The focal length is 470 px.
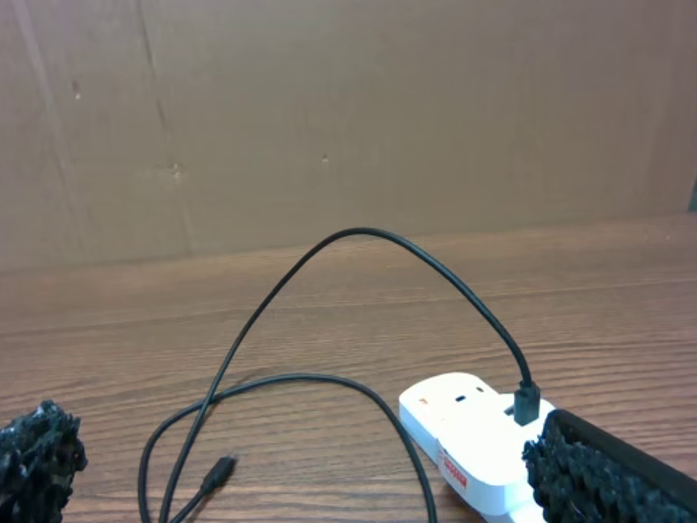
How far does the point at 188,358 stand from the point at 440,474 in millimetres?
244

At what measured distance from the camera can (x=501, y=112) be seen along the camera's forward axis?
23.14 inches

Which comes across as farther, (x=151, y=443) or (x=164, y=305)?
(x=164, y=305)

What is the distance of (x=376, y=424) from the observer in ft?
1.115

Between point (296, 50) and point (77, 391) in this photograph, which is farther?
point (296, 50)

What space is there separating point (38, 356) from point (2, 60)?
1.178 ft

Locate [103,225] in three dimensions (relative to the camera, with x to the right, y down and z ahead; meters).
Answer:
(-0.332, -0.048, 0.614)

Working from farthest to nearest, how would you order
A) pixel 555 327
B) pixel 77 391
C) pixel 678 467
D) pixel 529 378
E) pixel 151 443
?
pixel 555 327, pixel 77 391, pixel 151 443, pixel 678 467, pixel 529 378

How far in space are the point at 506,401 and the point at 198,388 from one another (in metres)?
0.242

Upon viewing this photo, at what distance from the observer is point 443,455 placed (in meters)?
0.264

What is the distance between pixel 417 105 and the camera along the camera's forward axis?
57.7 centimetres

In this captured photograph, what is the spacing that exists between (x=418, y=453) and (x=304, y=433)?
0.081 metres

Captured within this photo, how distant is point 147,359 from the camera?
16.74 inches

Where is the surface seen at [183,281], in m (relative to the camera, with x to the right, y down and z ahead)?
(-0.204, 0.024, 0.569)

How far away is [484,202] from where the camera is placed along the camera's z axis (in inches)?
25.01

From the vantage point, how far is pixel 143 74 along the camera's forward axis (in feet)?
1.775

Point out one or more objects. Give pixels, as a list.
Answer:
- charger (353,231)

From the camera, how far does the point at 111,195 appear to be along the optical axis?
597 millimetres
